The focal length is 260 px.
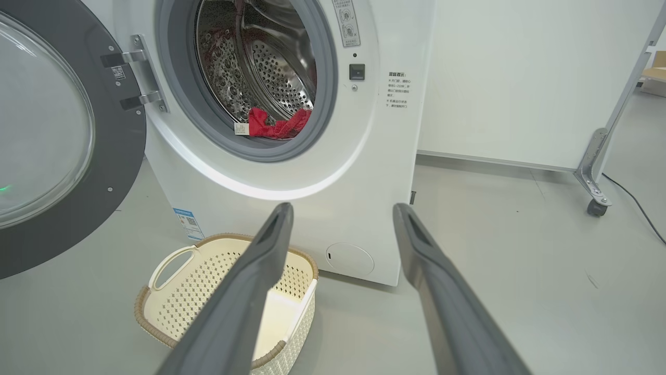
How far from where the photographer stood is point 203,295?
20.57 inches

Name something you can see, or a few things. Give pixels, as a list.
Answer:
- caster [596,205]
- white wall panel [520,78]
- black cable [645,214]

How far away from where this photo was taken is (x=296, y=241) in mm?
541

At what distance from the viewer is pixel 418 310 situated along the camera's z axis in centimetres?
51.4
